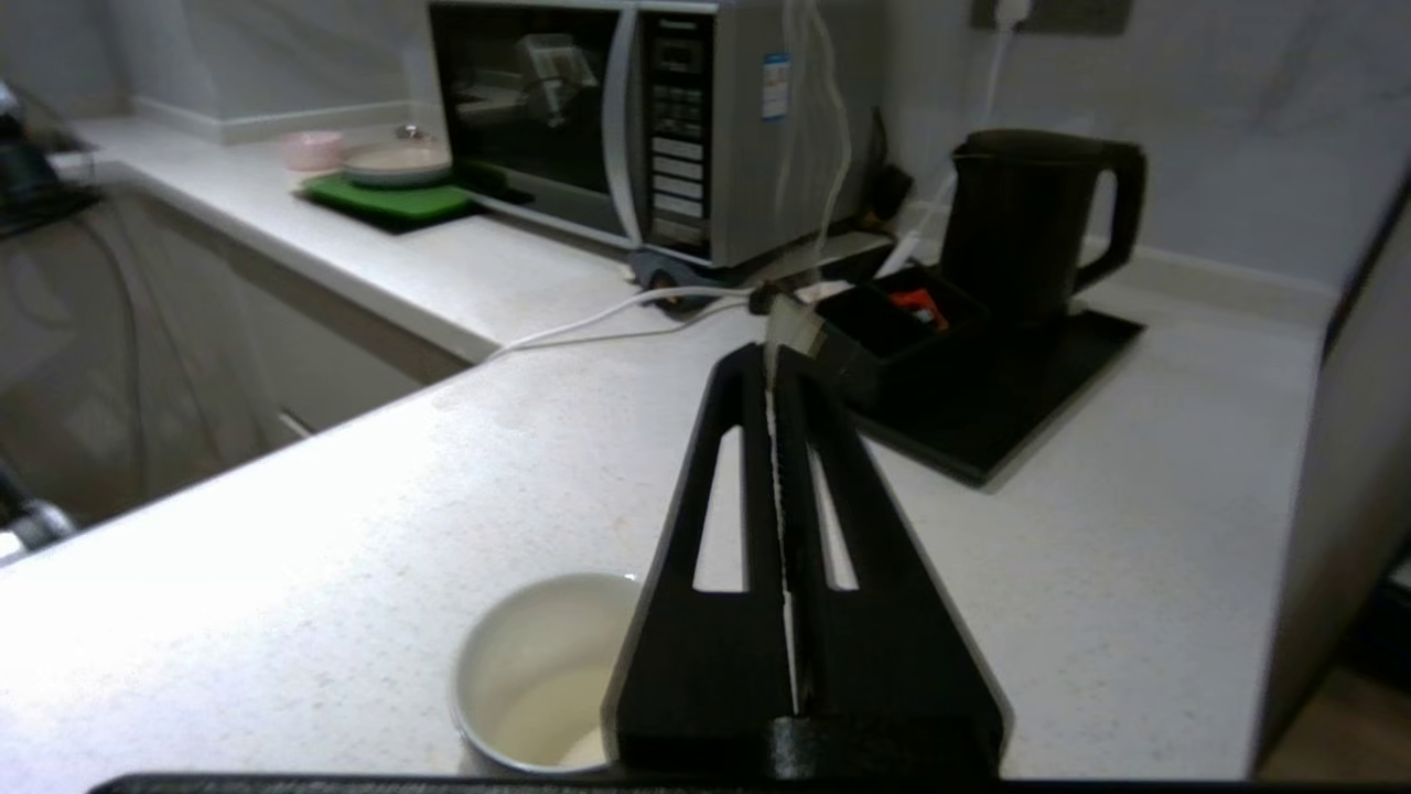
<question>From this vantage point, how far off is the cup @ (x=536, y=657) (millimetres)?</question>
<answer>281 mm.</answer>
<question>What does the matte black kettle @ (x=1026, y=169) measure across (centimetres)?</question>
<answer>Looks like 16.6 cm.</answer>
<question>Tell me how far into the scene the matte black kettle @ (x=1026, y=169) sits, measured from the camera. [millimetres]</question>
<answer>Roughly 587 mm.</answer>
